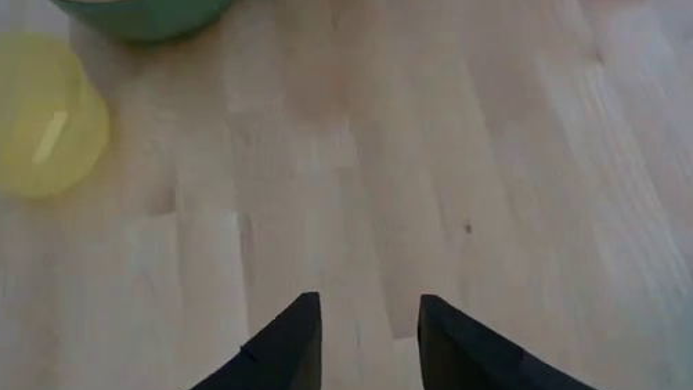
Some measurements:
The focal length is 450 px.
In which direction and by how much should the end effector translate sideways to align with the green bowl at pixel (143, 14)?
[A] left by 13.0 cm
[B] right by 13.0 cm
A
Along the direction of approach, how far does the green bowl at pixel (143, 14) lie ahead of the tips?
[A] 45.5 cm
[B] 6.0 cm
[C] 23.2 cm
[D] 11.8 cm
C
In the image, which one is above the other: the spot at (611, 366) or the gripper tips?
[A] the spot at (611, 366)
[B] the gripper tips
B
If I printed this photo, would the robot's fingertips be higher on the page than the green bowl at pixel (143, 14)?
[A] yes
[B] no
B
